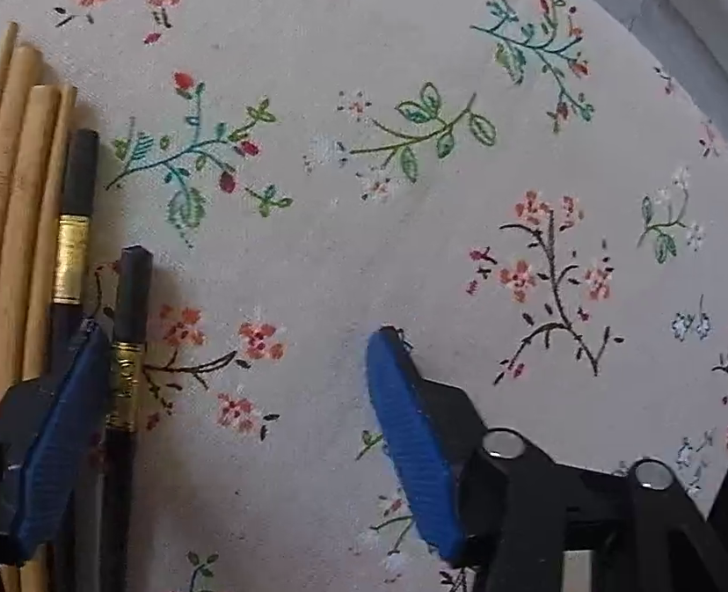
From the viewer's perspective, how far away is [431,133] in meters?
0.138

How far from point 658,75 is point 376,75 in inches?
4.57

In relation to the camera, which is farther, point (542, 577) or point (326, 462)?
point (326, 462)

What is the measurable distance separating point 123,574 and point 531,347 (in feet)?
0.388

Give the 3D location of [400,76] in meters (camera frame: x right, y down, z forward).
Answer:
(0.011, -0.057, 0.136)

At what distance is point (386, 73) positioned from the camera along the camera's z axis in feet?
0.443

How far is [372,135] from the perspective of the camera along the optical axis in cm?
13.3

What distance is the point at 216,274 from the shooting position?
12.0cm

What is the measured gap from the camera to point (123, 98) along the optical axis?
115mm

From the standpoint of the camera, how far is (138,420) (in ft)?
0.373

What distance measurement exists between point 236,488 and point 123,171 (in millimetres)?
79

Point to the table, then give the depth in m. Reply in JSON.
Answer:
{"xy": [330, 88], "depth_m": 0.130}

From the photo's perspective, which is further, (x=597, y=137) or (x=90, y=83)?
(x=597, y=137)

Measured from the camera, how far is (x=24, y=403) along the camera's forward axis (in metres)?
0.078

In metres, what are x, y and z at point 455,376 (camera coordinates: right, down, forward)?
(0.024, 0.021, 0.137)

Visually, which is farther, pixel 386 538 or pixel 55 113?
pixel 386 538

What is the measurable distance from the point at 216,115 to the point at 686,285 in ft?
0.528

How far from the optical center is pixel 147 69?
0.382ft
